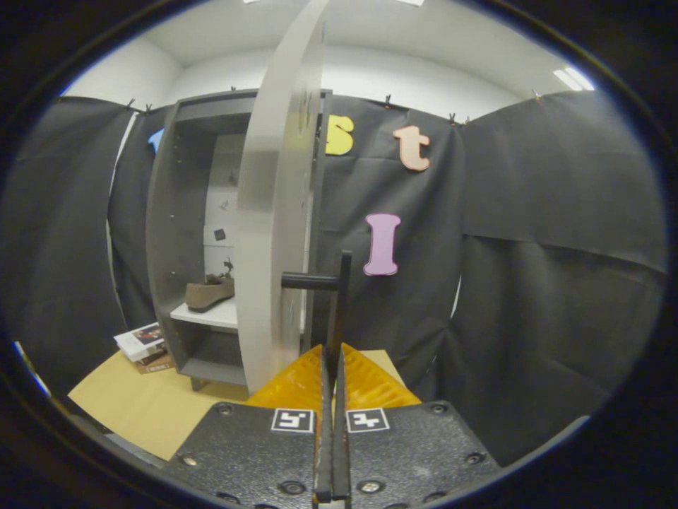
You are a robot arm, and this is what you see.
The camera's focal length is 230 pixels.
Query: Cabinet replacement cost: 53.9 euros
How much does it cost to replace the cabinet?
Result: Replacing the cabinet costs 53.9 euros.
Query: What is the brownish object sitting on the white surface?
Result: It is a shoe.
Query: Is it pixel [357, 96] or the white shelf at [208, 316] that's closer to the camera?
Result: the white shelf at [208, 316]
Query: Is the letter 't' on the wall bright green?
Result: No, it isn't.
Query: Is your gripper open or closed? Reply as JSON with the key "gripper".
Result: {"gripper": "closed"}
